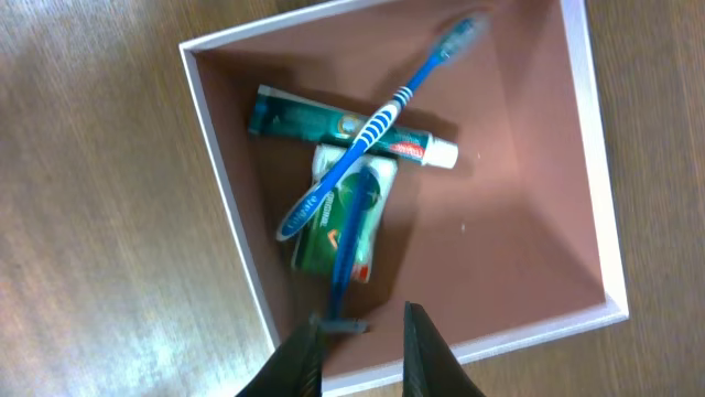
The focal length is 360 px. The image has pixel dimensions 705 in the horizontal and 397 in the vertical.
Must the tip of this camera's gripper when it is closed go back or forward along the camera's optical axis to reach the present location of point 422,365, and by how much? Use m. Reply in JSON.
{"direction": "back", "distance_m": 0.029}

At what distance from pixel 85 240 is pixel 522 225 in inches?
13.24

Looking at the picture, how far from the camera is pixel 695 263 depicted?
0.952 ft

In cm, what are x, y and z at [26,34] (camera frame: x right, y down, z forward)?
(-22.6, -11.4, 24.9)

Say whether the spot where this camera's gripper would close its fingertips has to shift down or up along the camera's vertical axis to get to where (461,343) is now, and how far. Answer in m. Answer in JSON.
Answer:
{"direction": "down", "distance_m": 0.050}

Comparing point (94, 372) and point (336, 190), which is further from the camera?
point (94, 372)

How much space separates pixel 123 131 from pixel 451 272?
269 mm

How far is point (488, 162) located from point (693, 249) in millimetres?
188

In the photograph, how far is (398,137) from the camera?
245mm

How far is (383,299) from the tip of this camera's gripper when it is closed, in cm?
19.5

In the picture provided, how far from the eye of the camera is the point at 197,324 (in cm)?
27.9

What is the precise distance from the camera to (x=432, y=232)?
27.8cm

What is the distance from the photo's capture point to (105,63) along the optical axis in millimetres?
254

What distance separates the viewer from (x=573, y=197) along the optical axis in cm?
21.3

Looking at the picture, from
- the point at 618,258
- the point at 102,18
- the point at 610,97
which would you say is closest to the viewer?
the point at 618,258

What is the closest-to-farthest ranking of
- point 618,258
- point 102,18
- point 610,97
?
point 618,258 < point 102,18 < point 610,97

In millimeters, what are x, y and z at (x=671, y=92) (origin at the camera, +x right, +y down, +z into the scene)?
(248, -81, 273)

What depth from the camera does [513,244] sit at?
0.923ft

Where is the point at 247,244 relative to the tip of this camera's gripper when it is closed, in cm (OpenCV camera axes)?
(-5.3, -1.0, 9.2)

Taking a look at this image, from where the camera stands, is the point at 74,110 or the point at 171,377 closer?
the point at 74,110

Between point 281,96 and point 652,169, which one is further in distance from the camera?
point 652,169

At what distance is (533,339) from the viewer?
197mm

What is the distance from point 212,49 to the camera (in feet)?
0.576

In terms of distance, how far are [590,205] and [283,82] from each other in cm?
21.1

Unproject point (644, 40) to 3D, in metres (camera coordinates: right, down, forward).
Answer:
(0.223, -0.118, 0.267)

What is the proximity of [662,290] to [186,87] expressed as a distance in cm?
40.9
